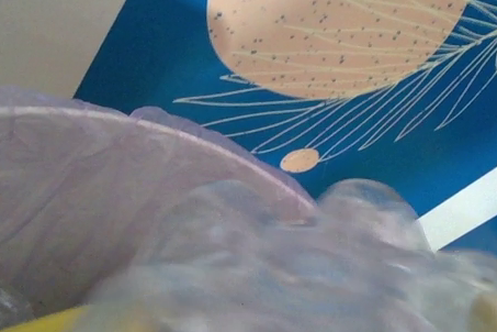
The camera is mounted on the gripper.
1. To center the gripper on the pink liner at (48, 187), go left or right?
Left.
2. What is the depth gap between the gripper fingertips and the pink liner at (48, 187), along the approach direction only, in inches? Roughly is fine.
3 inches.
